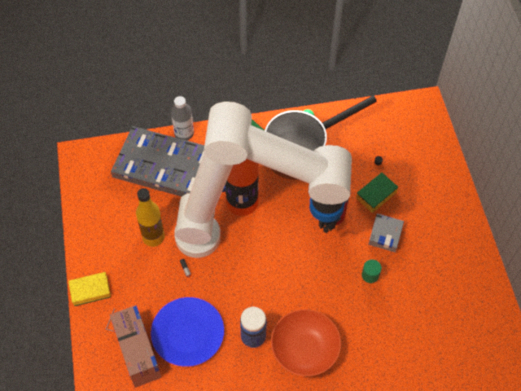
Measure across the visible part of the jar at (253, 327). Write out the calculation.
Actual span ≈ 6.0 cm
Edges: (240, 327), (265, 327)
Span in the image = 265 − 240 = 25 px
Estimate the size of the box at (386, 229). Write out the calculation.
Actual span ≈ 8.7 cm
Edges: (382, 247), (390, 217)
Span in the image = √((390 − 382)² + (247 − 217)²) = 31 px
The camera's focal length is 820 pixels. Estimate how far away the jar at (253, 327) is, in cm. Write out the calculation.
Depth = focal length × actual span / span in the image = 820 × 6.0 / 25 = 196.8 cm
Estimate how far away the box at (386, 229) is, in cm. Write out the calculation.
Depth = focal length × actual span / span in the image = 820 × 8.7 / 31 = 230.1 cm
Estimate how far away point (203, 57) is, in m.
3.454
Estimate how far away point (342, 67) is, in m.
3.432
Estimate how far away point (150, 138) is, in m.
2.303
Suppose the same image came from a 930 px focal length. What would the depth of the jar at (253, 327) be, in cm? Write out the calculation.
Depth = focal length × actual span / span in the image = 930 × 6.0 / 25 = 223.2 cm
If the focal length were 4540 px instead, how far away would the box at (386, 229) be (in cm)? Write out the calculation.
Depth = focal length × actual span / span in the image = 4540 × 8.7 / 31 = 1274.1 cm
